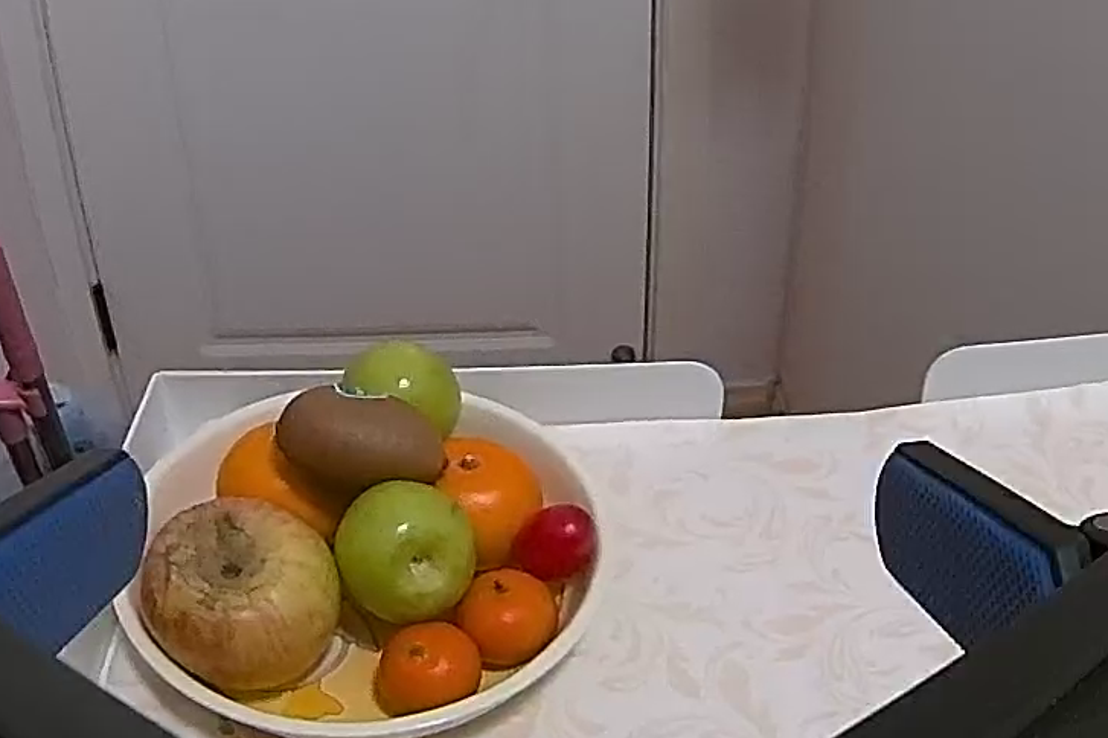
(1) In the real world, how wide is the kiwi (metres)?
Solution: 0.036 metres
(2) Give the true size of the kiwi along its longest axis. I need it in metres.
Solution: 0.063 metres
